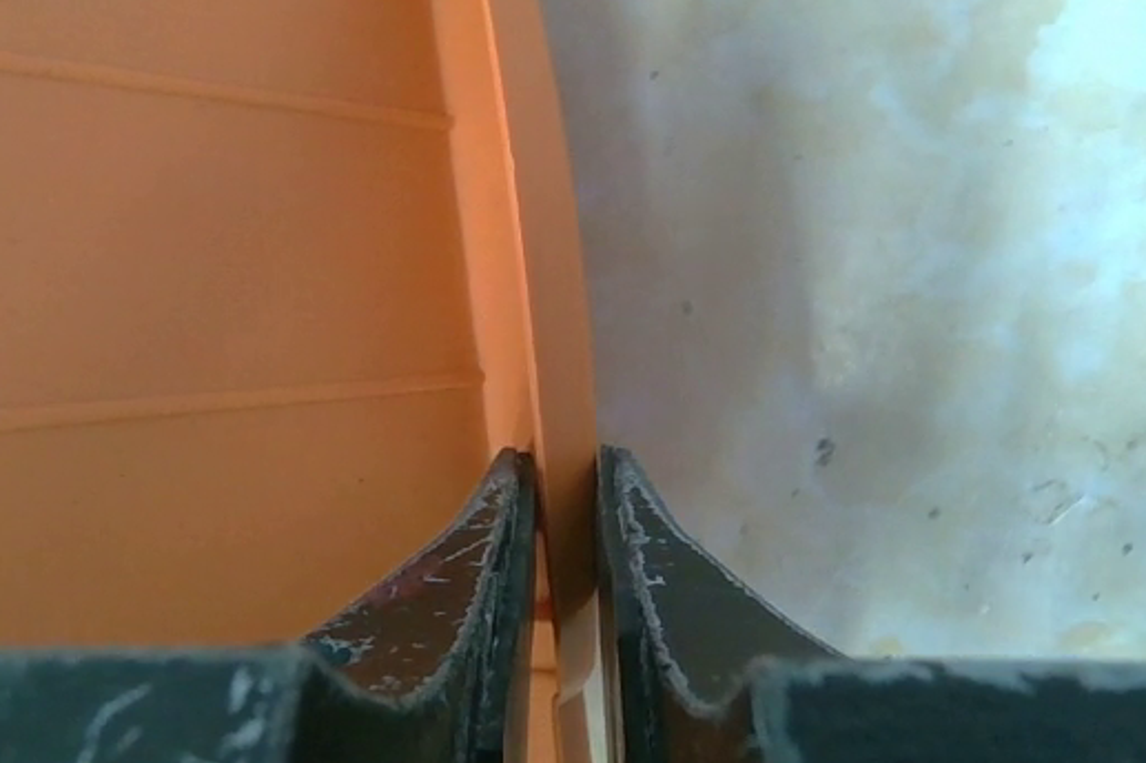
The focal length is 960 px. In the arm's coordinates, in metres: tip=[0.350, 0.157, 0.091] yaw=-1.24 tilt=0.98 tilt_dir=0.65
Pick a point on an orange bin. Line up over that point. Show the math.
Orange bin: pixel (123, 324)
Going straight down, the gripper lands at: (715, 445)
Error right in the image ≈ -0.061 m
Error up in the image ≈ 0.023 m
Image right, in the arm's axes = (cos(yaw), sin(yaw)) = (cos(-1.24), sin(-1.24)) = (0.325, -0.946)
Image up, in the arm's axes = (-sin(yaw), cos(yaw)) = (0.946, 0.325)
Move = error right × image right + error up × image up = -0.061 × (0.325, -0.946) + 0.023 × (0.946, 0.325) = (0.002, 0.065) m
Goal = tip + move = (0.350, 0.157) + (0.002, 0.065) = (0.352, 0.222) m
Distance to move = √(0.002² + 0.065²) = 0.065 m
Lined up before moving (within 0.02 m)? 0.065 ≥ 0.02, so no
